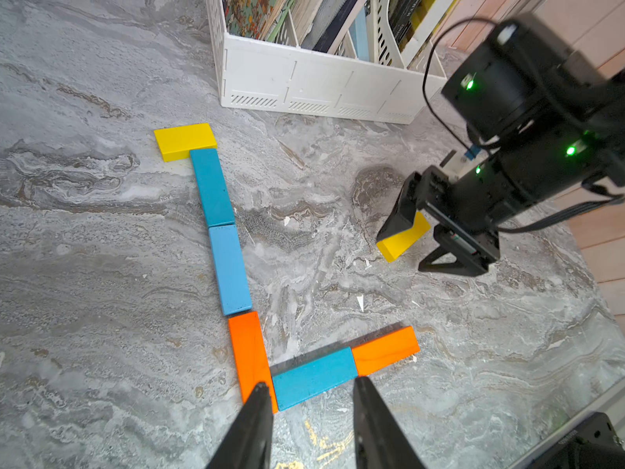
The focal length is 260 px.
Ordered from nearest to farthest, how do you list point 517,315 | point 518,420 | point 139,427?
point 139,427, point 518,420, point 517,315

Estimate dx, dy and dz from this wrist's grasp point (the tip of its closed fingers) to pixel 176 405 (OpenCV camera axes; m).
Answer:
(-0.119, 0.087, 0.132)

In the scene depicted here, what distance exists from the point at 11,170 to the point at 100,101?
10.7 centimetres

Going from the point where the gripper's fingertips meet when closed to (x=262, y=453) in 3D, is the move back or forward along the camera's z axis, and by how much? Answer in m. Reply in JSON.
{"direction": "back", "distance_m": 0.017}

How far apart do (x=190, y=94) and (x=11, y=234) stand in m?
0.226

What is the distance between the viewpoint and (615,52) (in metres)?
0.494

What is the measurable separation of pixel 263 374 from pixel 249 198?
181 millimetres

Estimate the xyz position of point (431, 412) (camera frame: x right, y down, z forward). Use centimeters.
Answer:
(14.0, 19.6, 30.4)

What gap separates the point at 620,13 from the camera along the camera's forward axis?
0.485 meters

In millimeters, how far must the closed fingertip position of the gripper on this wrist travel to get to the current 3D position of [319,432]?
210

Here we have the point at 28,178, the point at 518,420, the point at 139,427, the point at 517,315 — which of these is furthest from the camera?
the point at 517,315

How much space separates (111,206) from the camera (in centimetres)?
26.2

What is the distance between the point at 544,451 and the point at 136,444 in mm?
480

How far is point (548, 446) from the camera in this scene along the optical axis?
1.129ft

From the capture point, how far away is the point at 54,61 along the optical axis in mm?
292

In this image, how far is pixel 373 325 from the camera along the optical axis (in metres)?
0.316

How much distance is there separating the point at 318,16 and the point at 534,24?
279 mm

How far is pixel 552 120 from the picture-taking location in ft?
0.626

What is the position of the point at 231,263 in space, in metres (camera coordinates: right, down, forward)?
(-0.084, 0.028, 0.269)

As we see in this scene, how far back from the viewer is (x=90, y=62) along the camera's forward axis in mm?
306

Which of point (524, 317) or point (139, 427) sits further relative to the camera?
point (524, 317)

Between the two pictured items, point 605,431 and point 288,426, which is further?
point 605,431

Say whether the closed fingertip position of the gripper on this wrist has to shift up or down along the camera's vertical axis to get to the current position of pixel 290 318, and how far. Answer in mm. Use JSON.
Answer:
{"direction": "down", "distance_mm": 34}

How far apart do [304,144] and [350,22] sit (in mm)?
149

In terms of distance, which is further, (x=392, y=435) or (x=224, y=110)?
(x=224, y=110)

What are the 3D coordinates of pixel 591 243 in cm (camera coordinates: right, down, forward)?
(56.5, 1.8, 52.7)

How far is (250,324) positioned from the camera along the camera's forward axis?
0.255 meters
